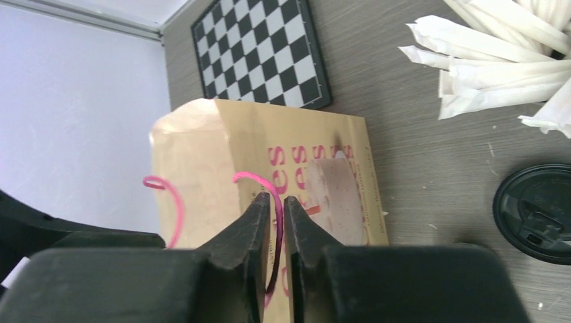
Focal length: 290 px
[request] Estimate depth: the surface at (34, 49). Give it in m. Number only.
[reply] 0.664
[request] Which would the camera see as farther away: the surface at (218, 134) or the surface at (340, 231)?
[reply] surface at (340, 231)
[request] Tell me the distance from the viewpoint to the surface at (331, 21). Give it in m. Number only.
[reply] 0.448
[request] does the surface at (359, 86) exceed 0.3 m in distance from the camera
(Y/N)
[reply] Y
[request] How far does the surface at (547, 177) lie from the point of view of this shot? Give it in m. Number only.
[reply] 0.275
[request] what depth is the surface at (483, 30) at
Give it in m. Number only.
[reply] 0.187
